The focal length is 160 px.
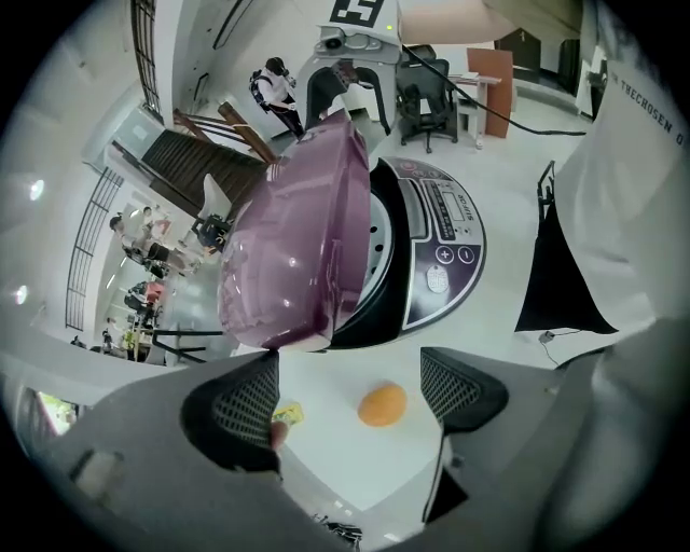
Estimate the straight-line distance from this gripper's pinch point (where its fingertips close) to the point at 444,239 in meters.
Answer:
0.112

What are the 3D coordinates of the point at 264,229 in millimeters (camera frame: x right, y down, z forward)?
(-36, -18, 65)

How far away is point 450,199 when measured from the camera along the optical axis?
0.467ft

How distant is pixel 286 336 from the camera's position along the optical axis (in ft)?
0.208

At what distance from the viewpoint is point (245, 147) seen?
2.116 meters

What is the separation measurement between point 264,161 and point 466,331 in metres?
3.114

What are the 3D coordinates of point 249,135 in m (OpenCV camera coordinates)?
(-1.391, -1.942, 1.709)

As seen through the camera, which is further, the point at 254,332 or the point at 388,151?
the point at 388,151

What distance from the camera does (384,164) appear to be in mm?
188

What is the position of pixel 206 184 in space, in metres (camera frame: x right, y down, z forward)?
(-0.966, -0.592, 0.832)

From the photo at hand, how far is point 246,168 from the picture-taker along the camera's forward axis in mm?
2319

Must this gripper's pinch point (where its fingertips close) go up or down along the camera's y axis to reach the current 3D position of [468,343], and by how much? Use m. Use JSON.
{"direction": "down", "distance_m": 0.083}

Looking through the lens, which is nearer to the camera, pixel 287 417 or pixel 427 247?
pixel 427 247

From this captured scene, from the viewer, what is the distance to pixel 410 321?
116mm

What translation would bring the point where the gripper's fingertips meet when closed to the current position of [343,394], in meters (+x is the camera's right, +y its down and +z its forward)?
(-0.015, 0.213, 0.191)

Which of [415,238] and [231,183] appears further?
[231,183]

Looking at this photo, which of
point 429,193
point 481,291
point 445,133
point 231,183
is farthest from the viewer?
point 231,183

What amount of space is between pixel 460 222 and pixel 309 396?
0.442 m

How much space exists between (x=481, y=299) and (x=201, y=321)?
108.17 inches

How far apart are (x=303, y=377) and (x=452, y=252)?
1.351ft

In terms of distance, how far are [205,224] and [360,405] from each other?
114.2 cm

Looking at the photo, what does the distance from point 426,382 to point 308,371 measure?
0.361 meters

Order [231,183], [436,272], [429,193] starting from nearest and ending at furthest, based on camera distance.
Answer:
[436,272] → [429,193] → [231,183]

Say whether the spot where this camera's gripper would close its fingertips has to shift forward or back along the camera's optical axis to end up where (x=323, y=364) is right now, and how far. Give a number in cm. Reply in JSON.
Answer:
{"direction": "forward", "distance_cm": 23.5}

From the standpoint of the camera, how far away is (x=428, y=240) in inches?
5.03

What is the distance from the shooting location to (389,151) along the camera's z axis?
1.503m

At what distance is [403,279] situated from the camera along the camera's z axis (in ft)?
0.411
